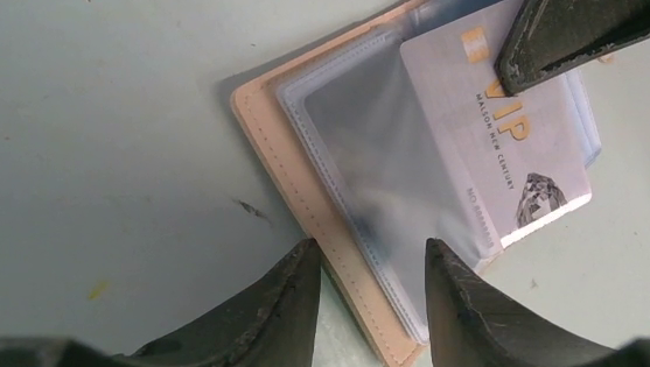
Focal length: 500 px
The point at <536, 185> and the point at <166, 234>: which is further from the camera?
The point at <536, 185>
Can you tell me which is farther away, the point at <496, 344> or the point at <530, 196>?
The point at <530, 196>
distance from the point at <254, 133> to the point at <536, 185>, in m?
0.111 m
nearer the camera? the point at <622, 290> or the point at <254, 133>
The point at <254, 133>
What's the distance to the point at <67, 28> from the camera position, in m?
0.125 m
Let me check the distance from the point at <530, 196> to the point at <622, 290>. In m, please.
0.112 m
